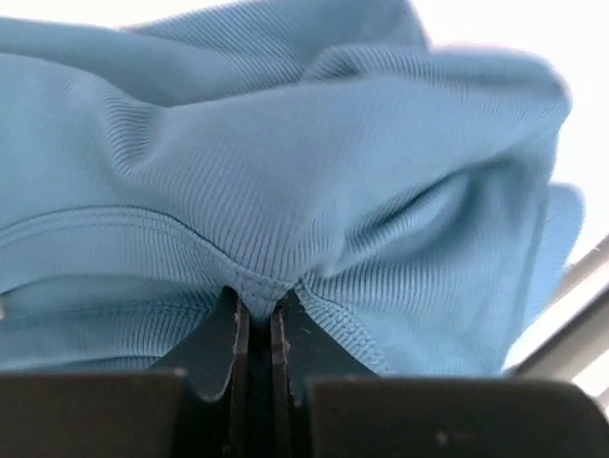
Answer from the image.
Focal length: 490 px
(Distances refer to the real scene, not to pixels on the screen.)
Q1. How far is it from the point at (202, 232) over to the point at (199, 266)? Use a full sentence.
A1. A straight line from the point at (202, 232) to the point at (199, 266) would be 0.010 m long.

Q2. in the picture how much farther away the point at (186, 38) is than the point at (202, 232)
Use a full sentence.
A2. Measured from the camera, the point at (186, 38) sits behind the point at (202, 232) by 0.039 m.

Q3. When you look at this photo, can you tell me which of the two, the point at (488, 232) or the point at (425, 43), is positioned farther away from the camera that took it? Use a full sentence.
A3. Of the point at (488, 232) and the point at (425, 43), the camera is farther from the point at (425, 43).

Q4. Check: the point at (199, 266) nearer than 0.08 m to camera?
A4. no

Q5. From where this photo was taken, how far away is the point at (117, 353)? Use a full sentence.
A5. The z-distance from the camera to the point at (117, 353) is 0.137 m.

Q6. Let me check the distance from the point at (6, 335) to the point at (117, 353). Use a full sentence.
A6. Measured in 3D, the distance from the point at (6, 335) to the point at (117, 353) is 0.037 m.

